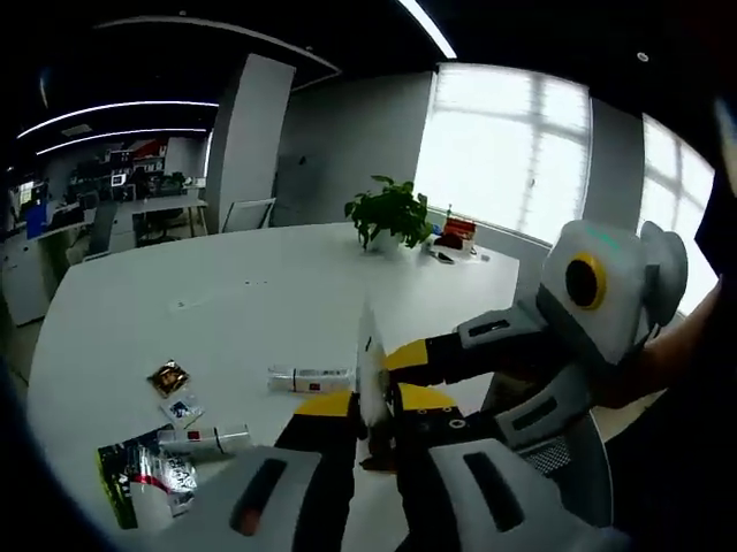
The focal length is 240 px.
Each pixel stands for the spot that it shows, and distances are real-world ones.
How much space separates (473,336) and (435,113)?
279.1 cm

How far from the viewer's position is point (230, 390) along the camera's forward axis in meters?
0.284

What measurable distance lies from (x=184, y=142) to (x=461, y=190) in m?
6.457

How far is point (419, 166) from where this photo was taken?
2.419 m

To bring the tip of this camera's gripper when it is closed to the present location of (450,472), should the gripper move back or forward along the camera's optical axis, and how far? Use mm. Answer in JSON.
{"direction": "back", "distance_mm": 80}

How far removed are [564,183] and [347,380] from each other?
8.172 ft

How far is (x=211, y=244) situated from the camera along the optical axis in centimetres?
83.5

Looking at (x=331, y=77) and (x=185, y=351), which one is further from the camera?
(x=331, y=77)

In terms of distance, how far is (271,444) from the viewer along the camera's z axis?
226mm

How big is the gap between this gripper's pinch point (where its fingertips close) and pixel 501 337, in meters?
0.081

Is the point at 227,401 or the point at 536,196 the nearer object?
the point at 227,401

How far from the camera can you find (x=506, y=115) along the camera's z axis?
178.9 centimetres

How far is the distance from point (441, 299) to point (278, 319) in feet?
1.565

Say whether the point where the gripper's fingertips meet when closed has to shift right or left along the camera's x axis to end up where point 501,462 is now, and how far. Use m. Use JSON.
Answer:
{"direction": "right", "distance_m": 0.038}

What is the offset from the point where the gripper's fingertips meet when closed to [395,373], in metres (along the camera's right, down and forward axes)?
(0.015, 0.008, 0.012)

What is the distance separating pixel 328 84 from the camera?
2.719 m

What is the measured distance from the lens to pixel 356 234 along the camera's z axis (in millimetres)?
1402

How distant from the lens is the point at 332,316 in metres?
0.534

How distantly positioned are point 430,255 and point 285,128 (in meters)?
3.551

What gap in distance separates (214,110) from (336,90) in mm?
3622

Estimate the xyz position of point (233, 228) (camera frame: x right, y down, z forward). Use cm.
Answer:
(-76.0, -25.3, 113.9)

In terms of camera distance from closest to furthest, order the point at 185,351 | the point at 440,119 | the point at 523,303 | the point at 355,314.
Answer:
1. the point at 523,303
2. the point at 185,351
3. the point at 355,314
4. the point at 440,119

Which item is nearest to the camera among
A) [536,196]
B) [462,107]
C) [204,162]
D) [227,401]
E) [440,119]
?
[227,401]

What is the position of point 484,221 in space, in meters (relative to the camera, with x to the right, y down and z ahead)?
(1.097, -0.536, 2.211)

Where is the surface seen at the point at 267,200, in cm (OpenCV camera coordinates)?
(-62.8, -44.0, 129.5)

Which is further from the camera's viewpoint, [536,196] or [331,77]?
[331,77]

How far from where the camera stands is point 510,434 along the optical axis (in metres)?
0.084
